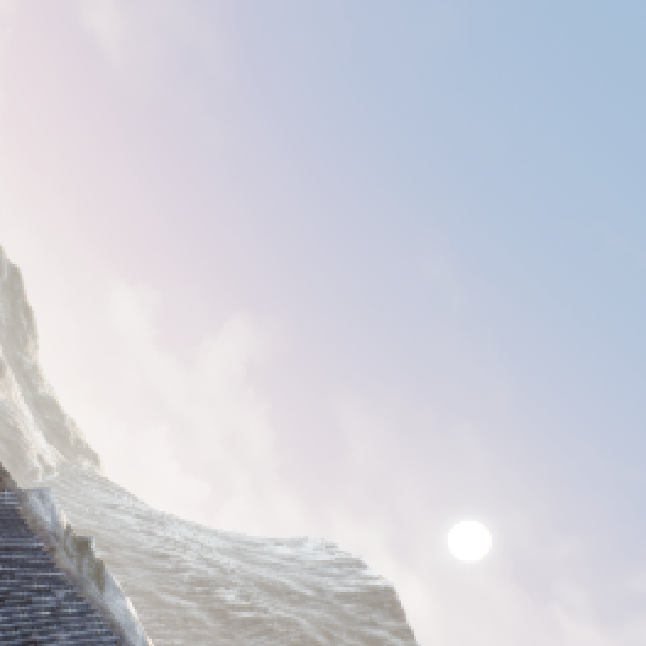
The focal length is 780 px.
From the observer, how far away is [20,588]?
33.8ft

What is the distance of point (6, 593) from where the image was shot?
10146 mm

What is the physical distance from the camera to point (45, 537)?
12018mm

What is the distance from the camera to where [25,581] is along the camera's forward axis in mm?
10539
